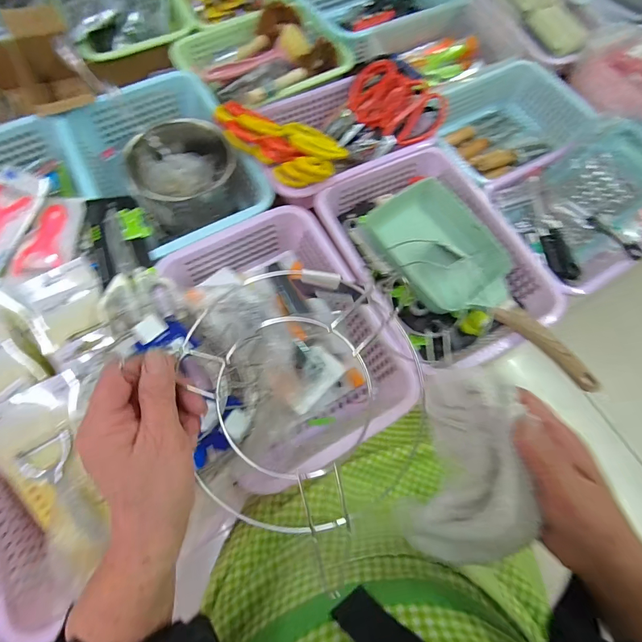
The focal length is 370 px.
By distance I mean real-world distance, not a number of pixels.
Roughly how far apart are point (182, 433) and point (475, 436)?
0.665 ft

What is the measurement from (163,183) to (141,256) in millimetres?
136

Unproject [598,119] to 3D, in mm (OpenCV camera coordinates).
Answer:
(498, -367, 673)

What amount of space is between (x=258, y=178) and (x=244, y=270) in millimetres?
148

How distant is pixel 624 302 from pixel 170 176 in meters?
1.62

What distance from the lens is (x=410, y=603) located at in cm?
30.0

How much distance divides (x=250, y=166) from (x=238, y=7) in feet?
1.75

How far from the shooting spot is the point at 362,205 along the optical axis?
24.80 inches

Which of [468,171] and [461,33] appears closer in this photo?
[468,171]

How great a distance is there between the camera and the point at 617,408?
1.61 meters

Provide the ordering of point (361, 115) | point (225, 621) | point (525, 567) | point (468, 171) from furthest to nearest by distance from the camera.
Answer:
point (361, 115)
point (468, 171)
point (525, 567)
point (225, 621)

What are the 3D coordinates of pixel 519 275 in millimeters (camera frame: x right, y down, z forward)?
(299, -71, 577)

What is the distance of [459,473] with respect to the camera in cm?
28.0

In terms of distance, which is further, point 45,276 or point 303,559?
point 45,276

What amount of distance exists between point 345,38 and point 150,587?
0.91 m

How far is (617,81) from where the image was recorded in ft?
2.31

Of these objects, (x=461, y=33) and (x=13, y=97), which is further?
(x=461, y=33)

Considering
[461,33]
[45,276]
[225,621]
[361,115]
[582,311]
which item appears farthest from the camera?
[582,311]

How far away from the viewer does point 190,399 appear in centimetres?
25.9

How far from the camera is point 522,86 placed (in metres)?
0.74

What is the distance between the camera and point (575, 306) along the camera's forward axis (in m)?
1.55

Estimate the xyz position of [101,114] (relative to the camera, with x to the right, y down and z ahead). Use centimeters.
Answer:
(-38.4, -36.2, 60.6)

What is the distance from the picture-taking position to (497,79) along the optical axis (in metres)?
0.75
